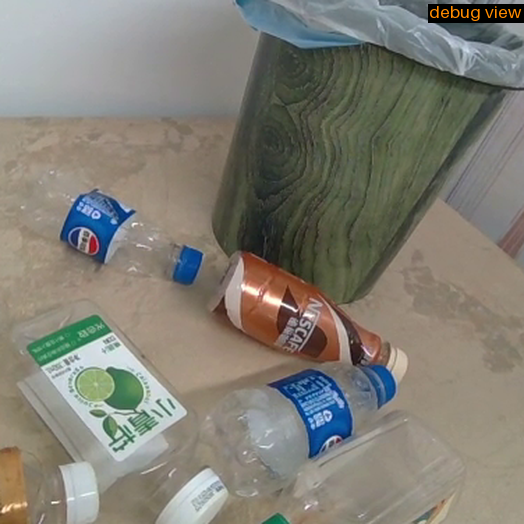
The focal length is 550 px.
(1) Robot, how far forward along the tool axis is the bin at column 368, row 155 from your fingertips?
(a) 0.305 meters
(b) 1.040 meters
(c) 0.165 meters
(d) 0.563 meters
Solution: (a)
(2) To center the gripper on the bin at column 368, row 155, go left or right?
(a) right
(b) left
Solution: (a)
